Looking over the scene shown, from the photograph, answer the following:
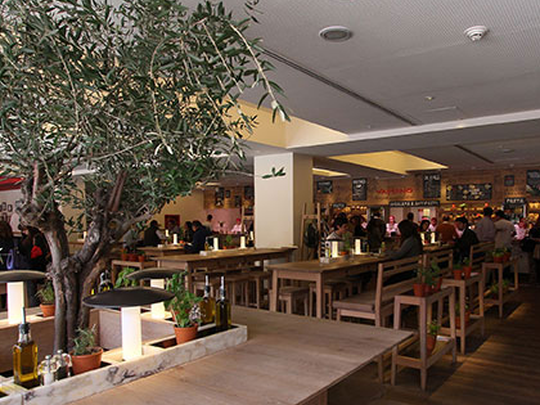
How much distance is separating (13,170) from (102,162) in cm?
29

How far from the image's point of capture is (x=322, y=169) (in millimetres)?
12170

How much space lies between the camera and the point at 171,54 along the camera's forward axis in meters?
1.67

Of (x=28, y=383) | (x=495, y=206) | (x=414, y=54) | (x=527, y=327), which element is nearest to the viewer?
(x=28, y=383)

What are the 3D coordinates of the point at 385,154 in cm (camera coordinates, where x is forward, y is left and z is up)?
(1177, -317, 129)

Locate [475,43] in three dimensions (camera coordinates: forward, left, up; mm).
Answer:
(3426, -1640, 1266)

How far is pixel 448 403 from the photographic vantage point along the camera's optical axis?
11.3ft

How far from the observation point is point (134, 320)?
68.9 inches

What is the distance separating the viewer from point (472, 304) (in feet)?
20.5

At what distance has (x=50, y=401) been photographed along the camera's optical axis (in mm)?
1437

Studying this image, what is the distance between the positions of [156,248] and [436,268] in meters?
6.06

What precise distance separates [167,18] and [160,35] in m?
0.08

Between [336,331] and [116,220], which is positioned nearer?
[116,220]

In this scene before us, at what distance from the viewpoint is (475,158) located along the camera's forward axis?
10088 millimetres

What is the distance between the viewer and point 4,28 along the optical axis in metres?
1.46

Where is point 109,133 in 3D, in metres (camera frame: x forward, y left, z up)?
(1.68, 0.58, 0.25)

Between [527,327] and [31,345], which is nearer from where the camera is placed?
[31,345]

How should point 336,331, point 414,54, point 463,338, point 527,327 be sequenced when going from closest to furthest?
point 336,331 → point 414,54 → point 463,338 → point 527,327

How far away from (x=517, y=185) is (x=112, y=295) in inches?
482

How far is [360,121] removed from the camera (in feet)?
20.1

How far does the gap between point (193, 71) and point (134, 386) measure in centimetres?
117

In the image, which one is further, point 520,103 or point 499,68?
point 520,103

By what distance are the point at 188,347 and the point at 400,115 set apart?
4.79m
